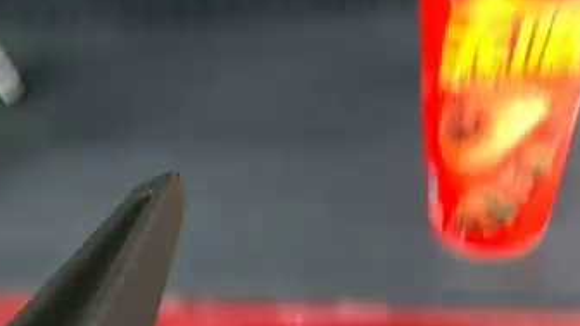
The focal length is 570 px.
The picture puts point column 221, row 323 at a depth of 286 mm.
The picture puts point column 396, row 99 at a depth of 393 mm.
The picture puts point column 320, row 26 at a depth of 474 mm.
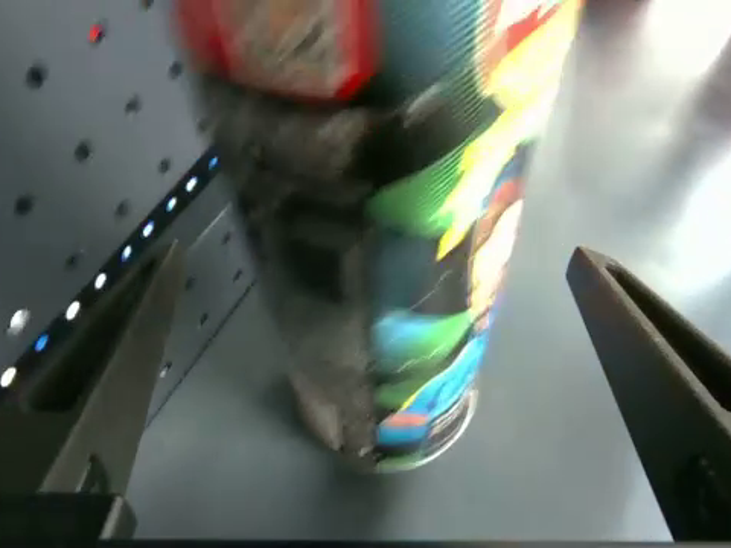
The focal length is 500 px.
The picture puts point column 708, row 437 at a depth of 79 mm.
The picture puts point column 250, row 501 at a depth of 167 mm.
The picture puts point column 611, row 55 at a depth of 344 mm.
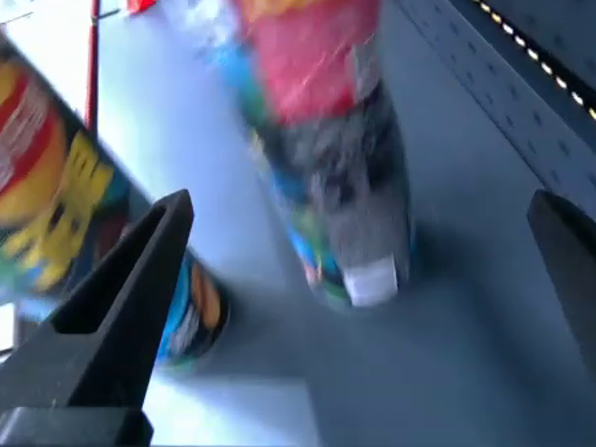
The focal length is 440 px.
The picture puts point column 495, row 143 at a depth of 275 mm.
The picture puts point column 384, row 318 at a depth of 233 mm.
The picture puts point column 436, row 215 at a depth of 260 mm.
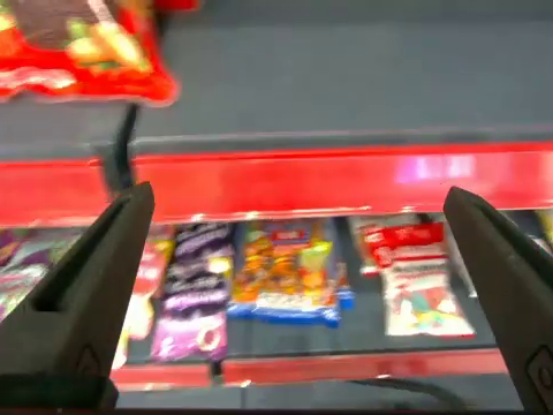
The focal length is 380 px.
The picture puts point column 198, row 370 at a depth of 464 mm.
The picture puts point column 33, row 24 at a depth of 185 mm.
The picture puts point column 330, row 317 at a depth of 470 mm.
